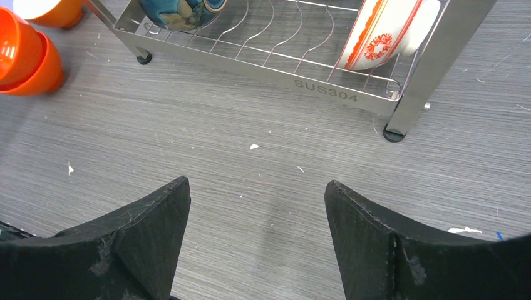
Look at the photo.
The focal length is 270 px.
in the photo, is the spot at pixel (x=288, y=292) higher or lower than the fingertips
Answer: Lower
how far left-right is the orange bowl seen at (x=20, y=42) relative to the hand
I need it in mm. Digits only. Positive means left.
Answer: 338
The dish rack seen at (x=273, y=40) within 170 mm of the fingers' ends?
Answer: No
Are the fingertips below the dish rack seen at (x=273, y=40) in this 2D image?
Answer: Yes
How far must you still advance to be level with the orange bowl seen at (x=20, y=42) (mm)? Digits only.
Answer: 284
